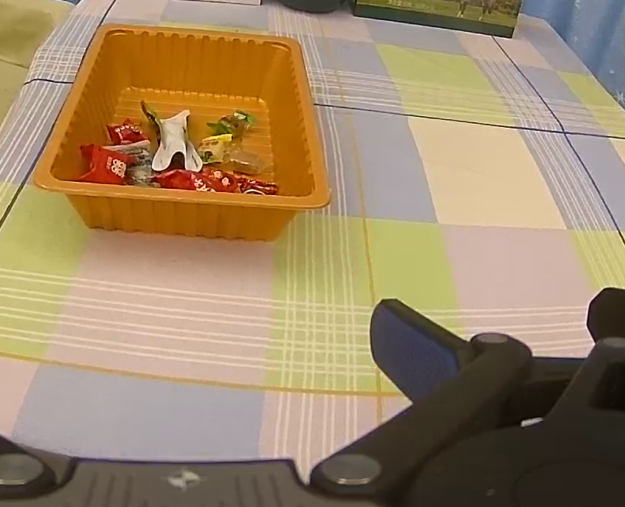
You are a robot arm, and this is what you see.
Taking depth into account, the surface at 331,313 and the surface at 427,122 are 30.2 cm apart.
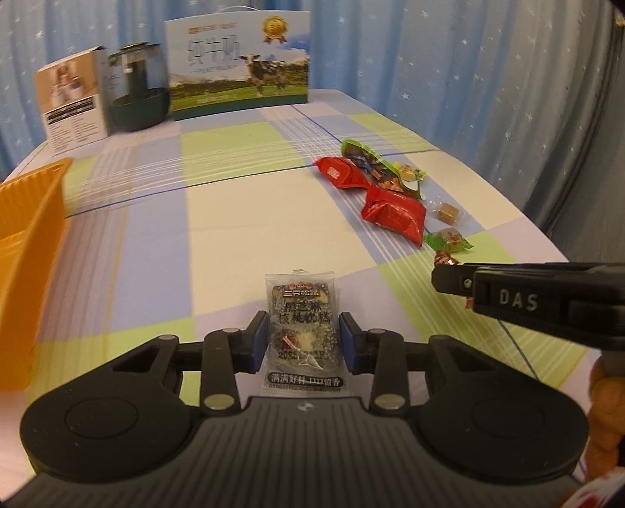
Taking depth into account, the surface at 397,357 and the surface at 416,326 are 12.1 cm apart.
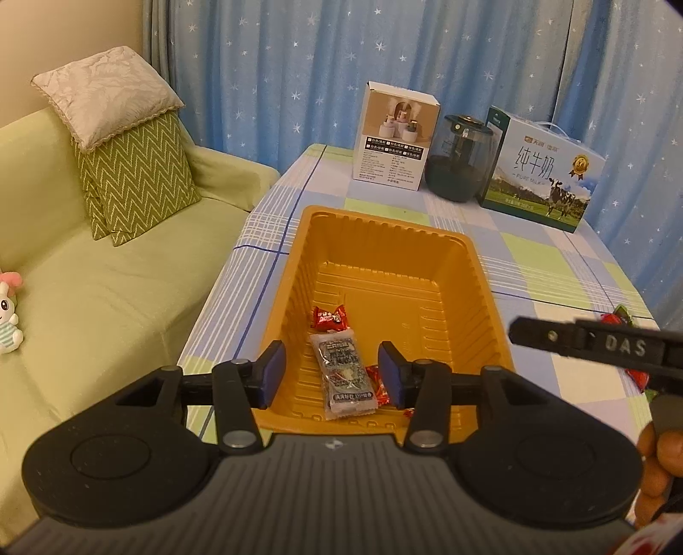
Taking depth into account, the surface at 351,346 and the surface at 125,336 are 62.3 cm apart.
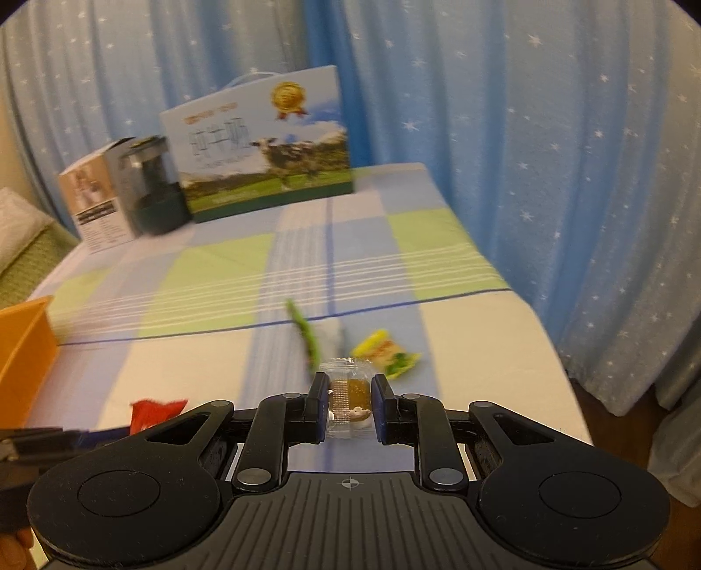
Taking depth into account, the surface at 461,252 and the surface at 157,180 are 49.1 cm apart.
